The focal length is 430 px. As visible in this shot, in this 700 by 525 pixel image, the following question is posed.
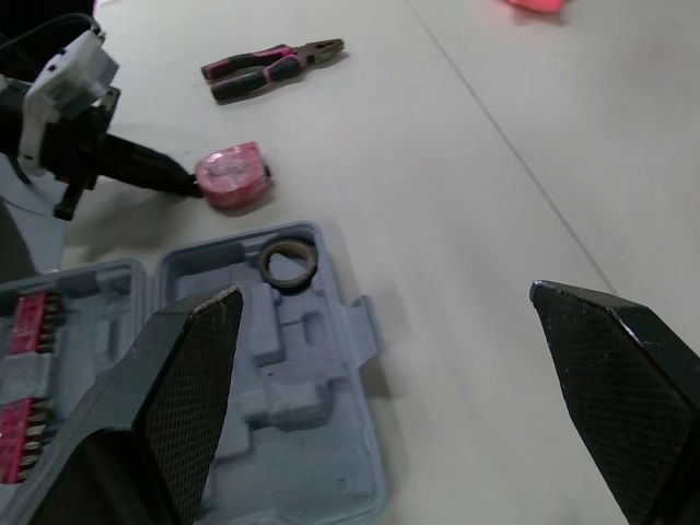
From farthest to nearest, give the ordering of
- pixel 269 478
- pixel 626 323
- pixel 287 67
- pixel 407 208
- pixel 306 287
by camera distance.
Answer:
pixel 287 67, pixel 407 208, pixel 306 287, pixel 269 478, pixel 626 323

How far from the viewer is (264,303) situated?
11.47 inches

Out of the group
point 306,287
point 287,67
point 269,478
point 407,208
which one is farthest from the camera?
point 287,67

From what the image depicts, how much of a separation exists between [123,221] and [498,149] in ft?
1.097

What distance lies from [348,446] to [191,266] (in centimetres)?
17.1

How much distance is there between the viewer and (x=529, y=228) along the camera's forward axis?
34.2 cm

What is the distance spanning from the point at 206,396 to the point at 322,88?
16.62 inches

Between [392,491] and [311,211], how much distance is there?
0.213m

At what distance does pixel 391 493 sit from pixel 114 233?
11.25 inches

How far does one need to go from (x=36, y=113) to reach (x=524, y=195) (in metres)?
0.367

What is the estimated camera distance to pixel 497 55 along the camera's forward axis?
478 mm

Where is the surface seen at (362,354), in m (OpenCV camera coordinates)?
(0.006, 0.056, 0.256)

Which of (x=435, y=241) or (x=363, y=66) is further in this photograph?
(x=363, y=66)

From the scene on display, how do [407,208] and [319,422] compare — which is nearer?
[319,422]

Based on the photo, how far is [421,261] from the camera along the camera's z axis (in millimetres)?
324

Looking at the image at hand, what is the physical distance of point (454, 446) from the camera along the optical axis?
249mm

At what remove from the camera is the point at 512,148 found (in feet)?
1.295

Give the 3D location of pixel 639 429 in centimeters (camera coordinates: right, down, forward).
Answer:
(4.5, 2.6, 6.6)

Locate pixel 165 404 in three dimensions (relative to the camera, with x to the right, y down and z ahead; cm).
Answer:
(-2.7, 2.1, 6.3)

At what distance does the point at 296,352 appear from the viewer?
277 millimetres

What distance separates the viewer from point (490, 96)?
43.6 cm

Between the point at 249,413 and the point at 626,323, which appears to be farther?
the point at 249,413

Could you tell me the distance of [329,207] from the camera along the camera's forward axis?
35.6 cm
